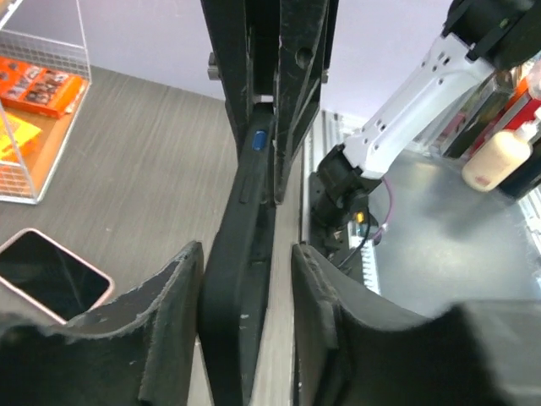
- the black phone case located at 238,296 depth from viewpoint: 11.6cm
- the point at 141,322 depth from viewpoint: 6.8cm
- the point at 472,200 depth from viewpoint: 79.4cm
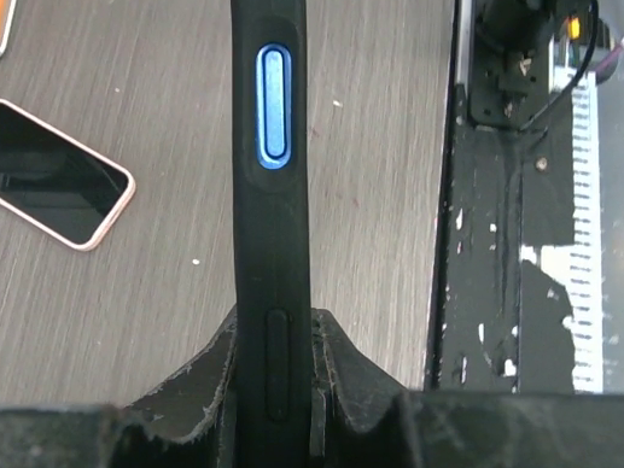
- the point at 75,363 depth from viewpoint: 38.7cm
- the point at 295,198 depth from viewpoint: 8.1cm
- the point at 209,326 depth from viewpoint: 40.2cm
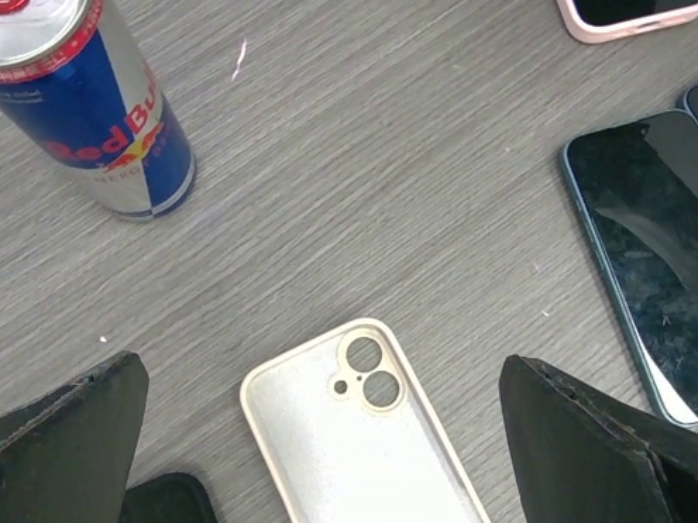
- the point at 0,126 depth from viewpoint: 31.7cm
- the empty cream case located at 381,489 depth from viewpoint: 26.6cm
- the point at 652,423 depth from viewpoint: 9.9cm
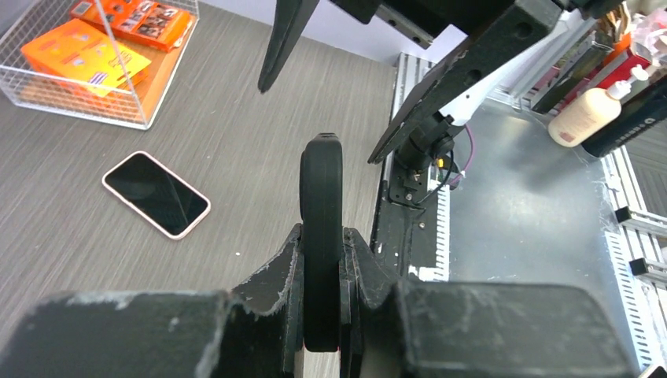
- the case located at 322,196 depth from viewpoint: 10.3cm
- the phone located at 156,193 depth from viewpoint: 50.1cm
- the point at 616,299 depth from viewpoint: 60.0cm
